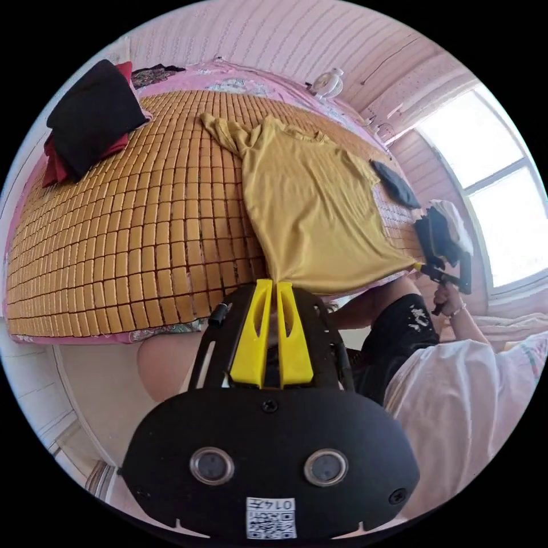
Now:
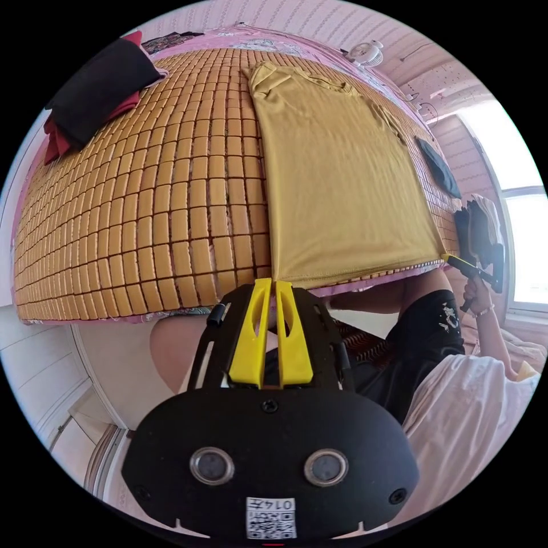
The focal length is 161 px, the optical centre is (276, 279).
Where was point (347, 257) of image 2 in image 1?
[304, 275]
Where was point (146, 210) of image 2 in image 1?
[136, 243]
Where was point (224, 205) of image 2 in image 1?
[198, 240]
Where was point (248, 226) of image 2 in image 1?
[216, 256]
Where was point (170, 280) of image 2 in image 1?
[155, 301]
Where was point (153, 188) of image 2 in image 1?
[142, 225]
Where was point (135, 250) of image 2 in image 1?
[126, 276]
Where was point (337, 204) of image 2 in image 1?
[291, 233]
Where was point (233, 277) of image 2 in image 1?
[206, 298]
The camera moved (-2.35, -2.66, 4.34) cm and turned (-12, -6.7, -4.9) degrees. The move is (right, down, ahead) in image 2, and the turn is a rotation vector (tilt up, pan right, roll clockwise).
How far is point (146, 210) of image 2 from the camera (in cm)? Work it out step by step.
Same point in image 1: (136, 243)
Lens distortion: too large to triangulate
Depth by eye ≈ 15.4 cm
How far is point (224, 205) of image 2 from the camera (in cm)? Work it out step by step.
Same point in image 1: (198, 240)
Lens distortion: too large to triangulate
Depth by eye ≈ 18.2 cm
